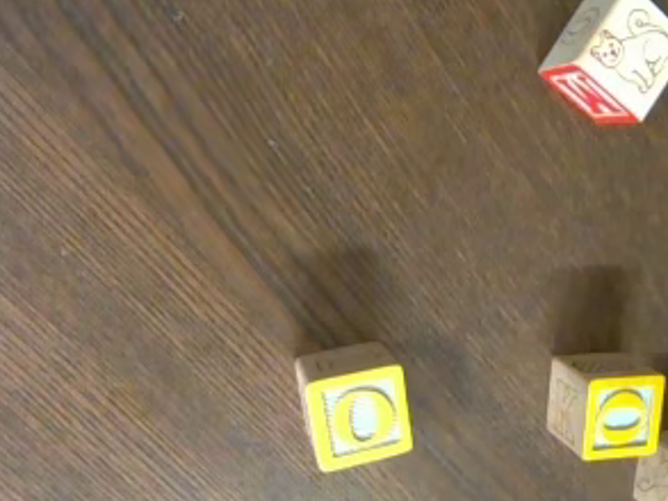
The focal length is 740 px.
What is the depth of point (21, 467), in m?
0.23
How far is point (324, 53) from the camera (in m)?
0.23
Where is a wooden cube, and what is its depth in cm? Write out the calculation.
Pixel: (618, 48)
Edges: (581, 109), (651, 2)
Apparent size = √((651 − 581)² + (109 − 2)²) = 128 px
Real size ≈ 3.9 cm
Depth = focal length × real size / apparent size = 740 × 3.9 / 128 = 22.5 cm
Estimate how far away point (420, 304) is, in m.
0.26
